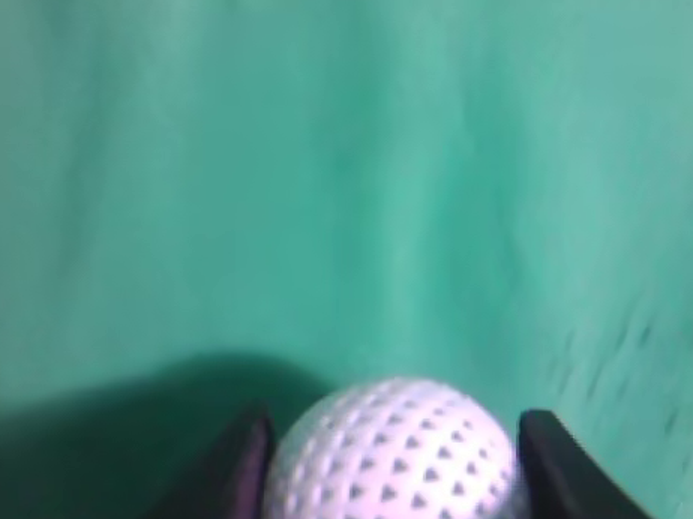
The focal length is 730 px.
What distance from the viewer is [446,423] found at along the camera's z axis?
10.4 centimetres

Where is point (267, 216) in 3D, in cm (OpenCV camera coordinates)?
(-1.7, -0.9, 15.9)

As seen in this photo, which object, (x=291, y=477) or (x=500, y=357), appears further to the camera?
(x=500, y=357)

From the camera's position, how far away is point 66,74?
158mm

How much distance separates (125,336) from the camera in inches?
6.65

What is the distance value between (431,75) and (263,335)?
67 mm

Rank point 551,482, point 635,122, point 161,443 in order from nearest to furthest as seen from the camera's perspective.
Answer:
point 551,482 → point 635,122 → point 161,443

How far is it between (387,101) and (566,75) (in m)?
0.04

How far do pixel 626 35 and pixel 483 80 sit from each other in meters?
0.03

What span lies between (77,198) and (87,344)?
0.03 metres

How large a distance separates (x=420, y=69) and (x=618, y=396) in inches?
3.25

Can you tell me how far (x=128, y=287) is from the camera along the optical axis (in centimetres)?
16.7

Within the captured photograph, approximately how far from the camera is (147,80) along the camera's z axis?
15.7 centimetres

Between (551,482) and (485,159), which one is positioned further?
(485,159)

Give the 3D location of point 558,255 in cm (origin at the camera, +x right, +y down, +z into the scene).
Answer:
(4.5, -0.1, 15.4)

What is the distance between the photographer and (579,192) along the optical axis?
151mm

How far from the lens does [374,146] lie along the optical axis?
154 millimetres

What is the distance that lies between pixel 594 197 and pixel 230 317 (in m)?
0.08

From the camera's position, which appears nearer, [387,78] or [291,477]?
[291,477]

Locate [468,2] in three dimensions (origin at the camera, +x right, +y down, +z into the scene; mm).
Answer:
(24, -52, 146)

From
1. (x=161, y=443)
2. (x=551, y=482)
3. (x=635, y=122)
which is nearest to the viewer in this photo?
(x=551, y=482)

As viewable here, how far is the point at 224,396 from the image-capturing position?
6.65 inches

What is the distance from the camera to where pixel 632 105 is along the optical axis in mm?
146
